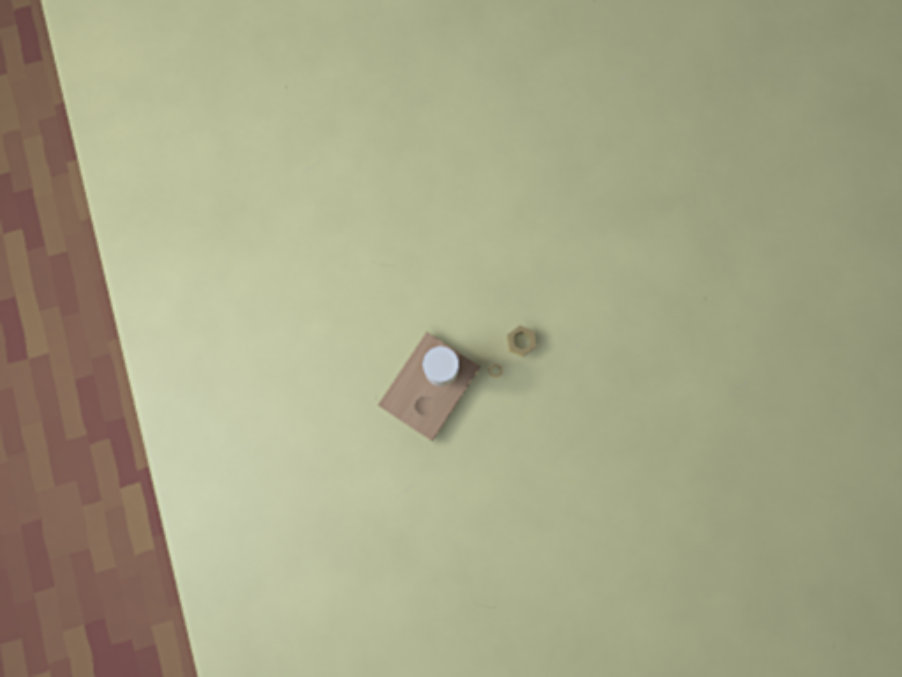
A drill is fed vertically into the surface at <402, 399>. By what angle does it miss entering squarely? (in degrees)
0

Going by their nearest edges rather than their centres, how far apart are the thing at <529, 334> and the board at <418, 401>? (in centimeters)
2.4

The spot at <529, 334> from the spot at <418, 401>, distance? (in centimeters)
9.3

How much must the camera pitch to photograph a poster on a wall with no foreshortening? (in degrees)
81

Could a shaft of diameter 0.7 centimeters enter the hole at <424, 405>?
yes

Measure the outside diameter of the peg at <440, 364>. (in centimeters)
2.3

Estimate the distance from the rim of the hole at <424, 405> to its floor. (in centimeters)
0.4

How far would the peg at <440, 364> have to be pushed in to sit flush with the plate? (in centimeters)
3.7

